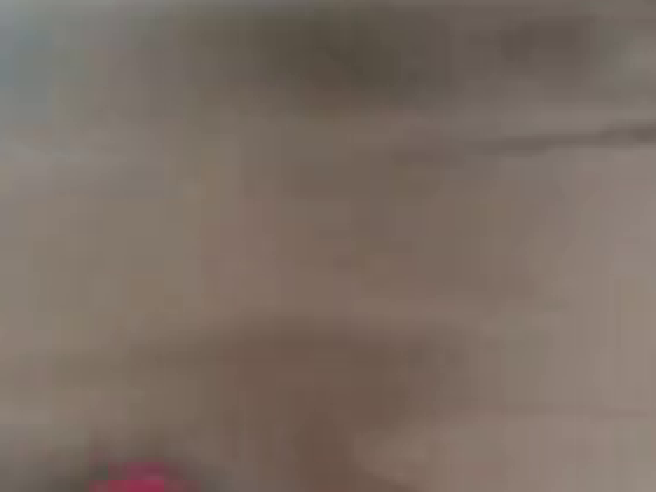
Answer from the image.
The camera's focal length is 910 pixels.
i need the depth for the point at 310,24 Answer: 9.8 inches
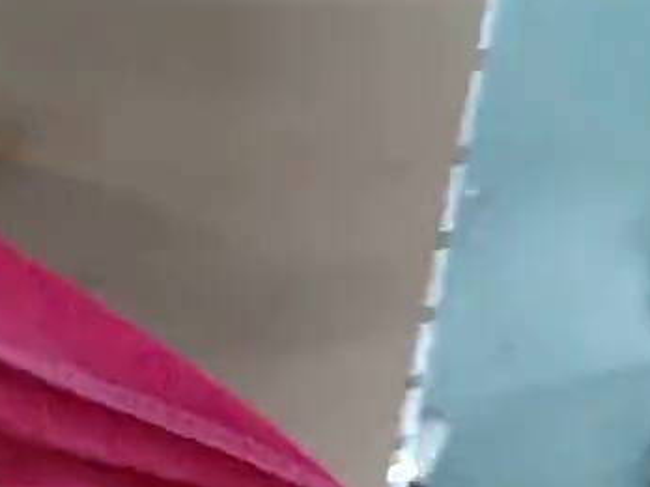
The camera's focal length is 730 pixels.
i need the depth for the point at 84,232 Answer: 10.3 inches
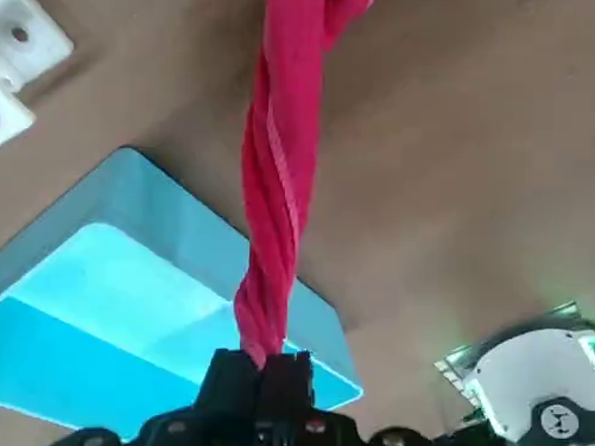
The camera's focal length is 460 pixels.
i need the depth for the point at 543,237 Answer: 19.0 inches
